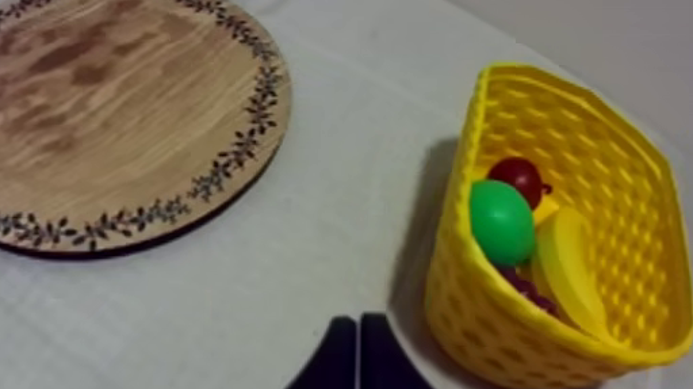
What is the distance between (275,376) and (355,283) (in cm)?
8.2

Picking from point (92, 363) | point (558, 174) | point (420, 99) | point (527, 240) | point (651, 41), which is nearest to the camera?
point (92, 363)

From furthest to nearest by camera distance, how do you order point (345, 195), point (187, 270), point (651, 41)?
1. point (651, 41)
2. point (345, 195)
3. point (187, 270)

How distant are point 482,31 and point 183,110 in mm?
361

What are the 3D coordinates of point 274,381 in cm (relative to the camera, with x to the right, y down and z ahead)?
(-4.1, 10.4, 27.9)

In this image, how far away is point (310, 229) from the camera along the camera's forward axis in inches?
13.66

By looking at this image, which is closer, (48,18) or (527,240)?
(527,240)

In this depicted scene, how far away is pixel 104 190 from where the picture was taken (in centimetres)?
31.1

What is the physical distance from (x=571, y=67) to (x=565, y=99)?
9.50 inches

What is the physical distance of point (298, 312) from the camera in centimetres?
30.9

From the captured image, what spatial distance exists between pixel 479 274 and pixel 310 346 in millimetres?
112

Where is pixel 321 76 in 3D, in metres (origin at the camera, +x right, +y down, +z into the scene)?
(-0.022, -0.100, 0.442)

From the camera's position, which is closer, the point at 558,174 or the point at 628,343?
the point at 628,343

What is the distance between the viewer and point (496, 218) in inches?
12.92

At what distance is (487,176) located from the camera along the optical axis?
403 millimetres

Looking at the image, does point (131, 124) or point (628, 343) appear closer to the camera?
point (628, 343)

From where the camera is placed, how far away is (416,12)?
1.808 feet

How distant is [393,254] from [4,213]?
258 mm

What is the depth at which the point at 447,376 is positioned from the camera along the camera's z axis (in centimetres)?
31.0

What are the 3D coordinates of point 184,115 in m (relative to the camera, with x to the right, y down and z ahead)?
(-0.118, -0.057, 0.368)

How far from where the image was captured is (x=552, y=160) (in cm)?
41.6

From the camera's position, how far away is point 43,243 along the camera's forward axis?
0.273 metres

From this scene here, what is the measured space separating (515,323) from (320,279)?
128mm
